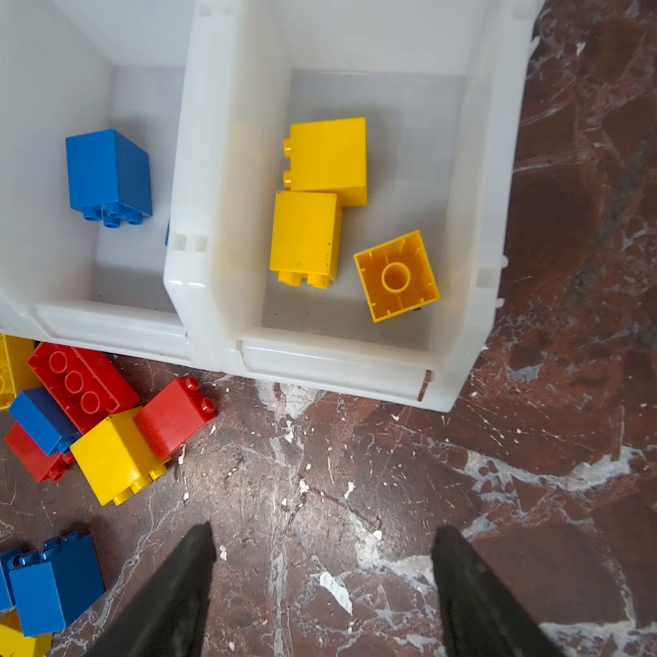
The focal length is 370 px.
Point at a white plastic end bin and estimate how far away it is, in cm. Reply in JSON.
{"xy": [414, 64], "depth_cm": 20.3}
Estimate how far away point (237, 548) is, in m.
0.23
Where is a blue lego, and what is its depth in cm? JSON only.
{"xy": [110, 192], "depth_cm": 20.8}
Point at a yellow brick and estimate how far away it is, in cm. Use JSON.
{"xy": [326, 147], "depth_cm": 18.7}
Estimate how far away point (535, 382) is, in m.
0.20
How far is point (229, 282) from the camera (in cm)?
17.2
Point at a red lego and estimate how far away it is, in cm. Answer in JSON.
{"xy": [180, 409], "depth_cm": 22.3}
